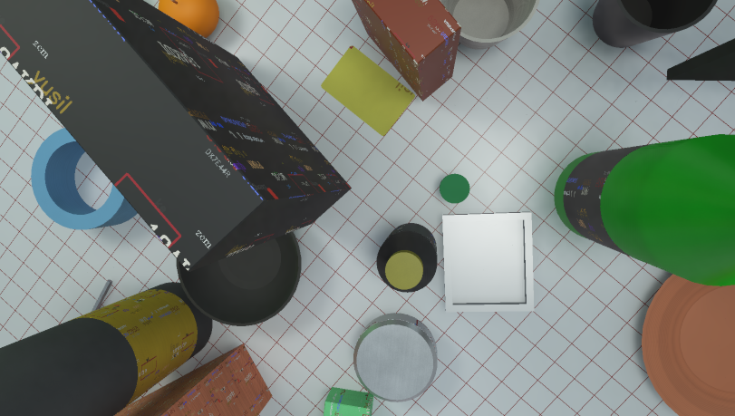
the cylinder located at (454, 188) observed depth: 21.2 in
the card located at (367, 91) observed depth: 22.4 in
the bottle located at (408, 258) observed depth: 17.1 in
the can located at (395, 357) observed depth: 21.5 in
